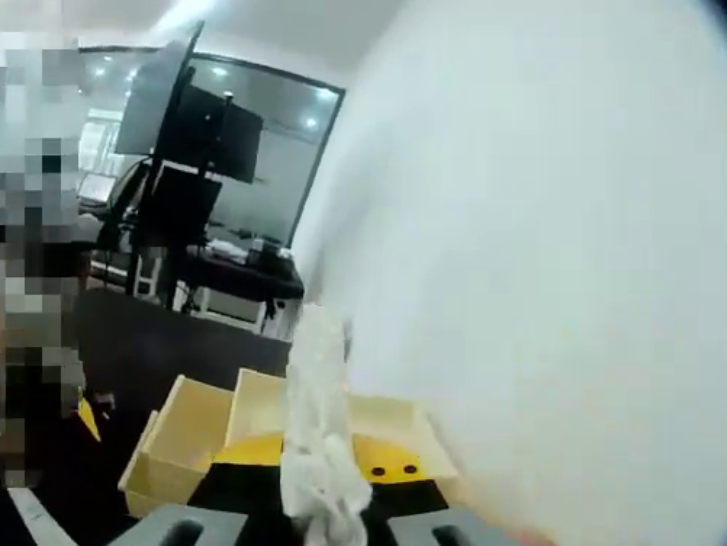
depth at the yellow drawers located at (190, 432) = 0.210 m
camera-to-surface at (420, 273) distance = 0.516 m
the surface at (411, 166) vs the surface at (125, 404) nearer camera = The surface at (125, 404)
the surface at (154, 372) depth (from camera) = 0.411 m
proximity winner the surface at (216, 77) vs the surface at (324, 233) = The surface at (324, 233)
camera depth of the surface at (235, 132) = 1.166 m
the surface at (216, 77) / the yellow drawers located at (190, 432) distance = 2.937 m
